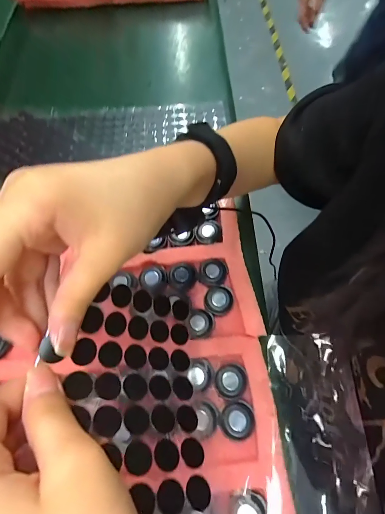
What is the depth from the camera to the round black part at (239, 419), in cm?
24.9
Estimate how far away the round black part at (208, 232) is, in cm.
33.2
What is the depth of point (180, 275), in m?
0.310
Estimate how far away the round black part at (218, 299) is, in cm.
30.0
